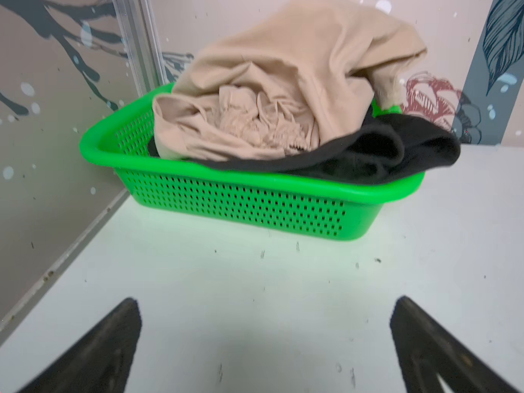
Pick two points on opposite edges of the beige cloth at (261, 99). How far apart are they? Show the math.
Actual size ≈ 31.3 cm
Opposite edges: (159, 155), (403, 22)
Size in the image = √((403 - 159)² + (155 - 22)²) = 278 px
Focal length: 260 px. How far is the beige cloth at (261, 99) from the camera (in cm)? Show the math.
Distance = focal length × actual size / size in the image = 260 × 31.3 / 278 = 29.3 cm
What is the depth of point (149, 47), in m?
0.46
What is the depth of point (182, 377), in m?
0.19
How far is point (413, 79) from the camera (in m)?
0.44
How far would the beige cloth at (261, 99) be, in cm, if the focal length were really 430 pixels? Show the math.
Distance = focal length × actual size / size in the image = 430 × 31.3 / 278 = 48.4 cm
